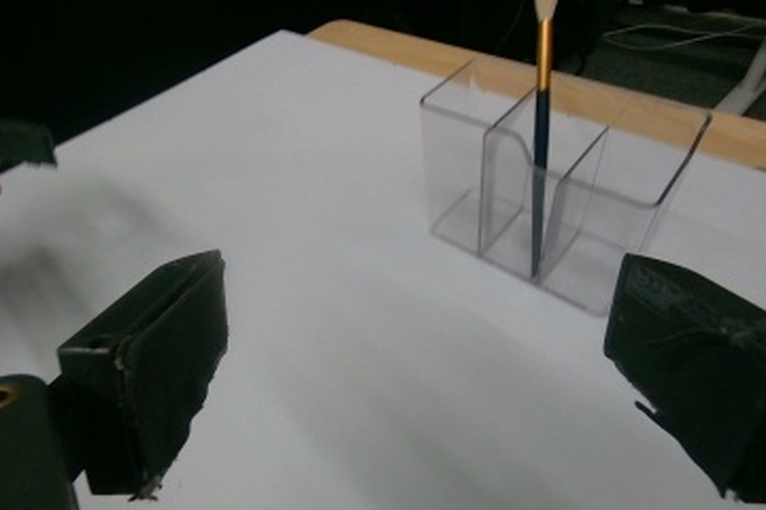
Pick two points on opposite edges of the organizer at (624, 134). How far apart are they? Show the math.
Actual size: about 12.8 cm
Edges: (423, 102), (660, 217)
Size in pixels = sqrt((660 - 423)^2 + (217 - 102)^2) = 263 px
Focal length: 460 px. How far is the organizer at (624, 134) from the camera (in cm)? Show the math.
Distance = focal length * actual size / size in pixels = 460 * 12.8 / 263 = 22.4 cm
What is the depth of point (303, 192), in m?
0.37
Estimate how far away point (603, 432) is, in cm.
22.1
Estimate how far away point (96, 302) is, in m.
0.32
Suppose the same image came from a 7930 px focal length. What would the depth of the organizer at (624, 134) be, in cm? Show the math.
Distance = focal length * actual size / size in pixels = 7930 * 12.8 / 263 = 385.9 cm
